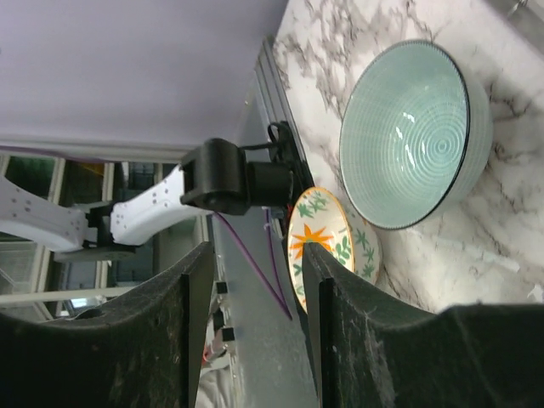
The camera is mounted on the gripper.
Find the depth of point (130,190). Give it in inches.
The depth is 85.9 in.
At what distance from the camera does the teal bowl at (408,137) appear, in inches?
It's 9.7 in away.
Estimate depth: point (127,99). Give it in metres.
Roughly 0.639 m from the viewpoint.
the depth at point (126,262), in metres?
Estimated at 1.962 m.
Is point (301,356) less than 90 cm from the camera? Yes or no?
Yes
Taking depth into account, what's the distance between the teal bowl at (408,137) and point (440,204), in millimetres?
About 91 mm apart.
